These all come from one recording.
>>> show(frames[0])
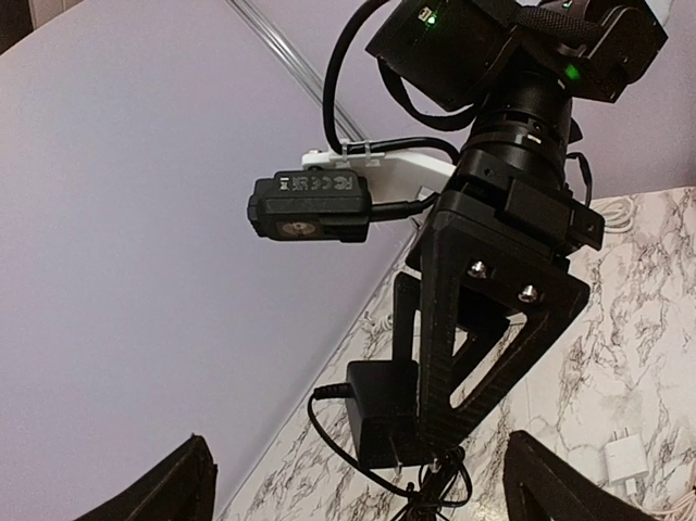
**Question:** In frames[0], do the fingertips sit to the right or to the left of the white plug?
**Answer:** left

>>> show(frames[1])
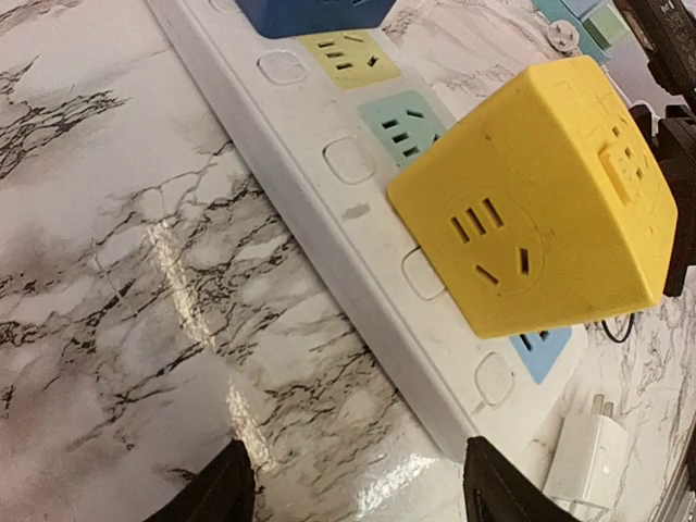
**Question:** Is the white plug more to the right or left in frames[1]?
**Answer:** right

